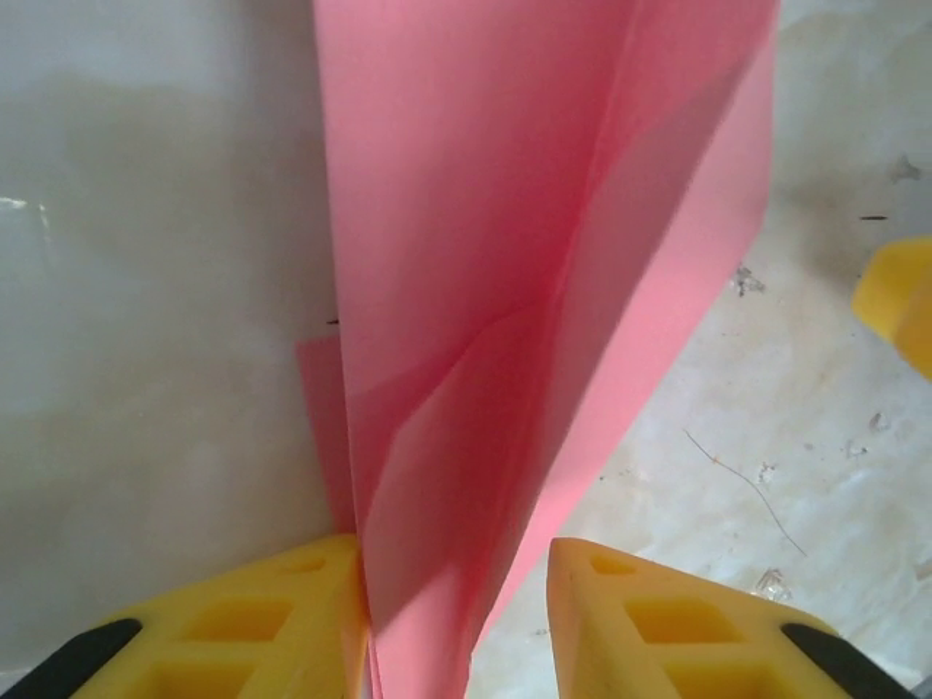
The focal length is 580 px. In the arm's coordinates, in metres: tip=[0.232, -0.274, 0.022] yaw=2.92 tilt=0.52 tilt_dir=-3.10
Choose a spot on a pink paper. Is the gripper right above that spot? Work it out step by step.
Pink paper: at (548, 166)
Spot straight below the gripper: (444, 543)
Error right in the picture: about 0.020 m
Error up in the picture: about 0.061 m
Picture right, in the arm's axes = (cos(yaw), sin(yaw)) = (cos(2.92), sin(2.92)) = (-0.976, 0.220)
Picture up, in the arm's axes = (-sin(yaw), cos(yaw)) = (-0.220, -0.976)
Move = error right * picture right + error up * picture up = 0.020 * (-0.976, 0.220) + 0.061 * (-0.220, -0.976) = (-0.033, -0.055) m
Target = tip + move = (0.232, -0.274) + (-0.033, -0.055) = (0.199, -0.329) m
Length of the move = sqrt((-0.033)^2 + (-0.055)^2) = 0.064 m
Lined up (within 0.02 m)? 0.064 >= 0.02, so no
